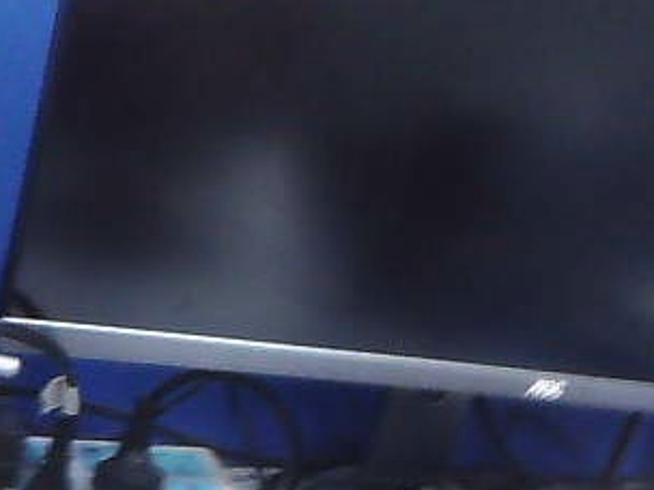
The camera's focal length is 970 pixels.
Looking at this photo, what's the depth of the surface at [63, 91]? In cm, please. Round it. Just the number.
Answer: 41
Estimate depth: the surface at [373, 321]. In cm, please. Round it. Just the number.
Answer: 51
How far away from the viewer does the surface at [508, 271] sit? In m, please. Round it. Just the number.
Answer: 0.54
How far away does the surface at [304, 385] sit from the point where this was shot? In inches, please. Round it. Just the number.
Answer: 27
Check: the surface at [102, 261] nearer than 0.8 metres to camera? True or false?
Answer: True.
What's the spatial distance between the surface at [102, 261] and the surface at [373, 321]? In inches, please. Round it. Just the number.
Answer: 6
